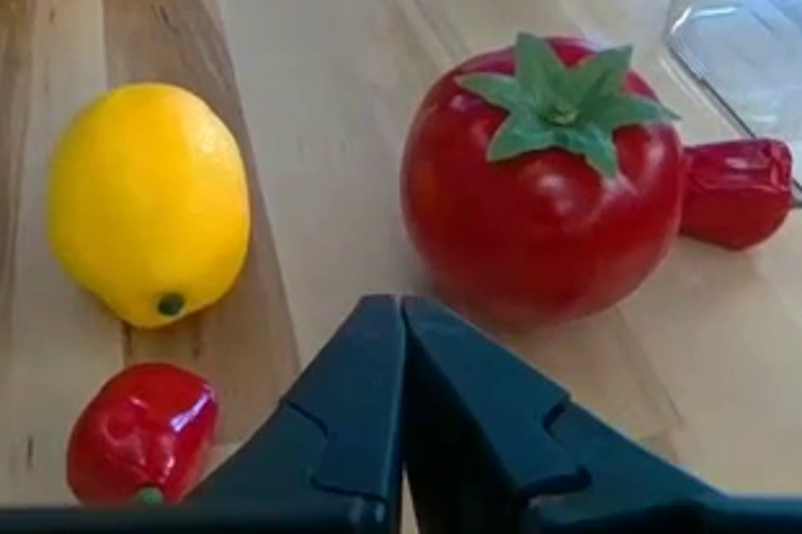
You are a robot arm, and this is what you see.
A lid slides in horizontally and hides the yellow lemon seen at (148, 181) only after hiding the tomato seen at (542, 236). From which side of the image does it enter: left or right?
Right.
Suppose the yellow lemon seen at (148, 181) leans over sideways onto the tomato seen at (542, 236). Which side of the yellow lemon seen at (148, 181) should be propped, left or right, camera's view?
Right.
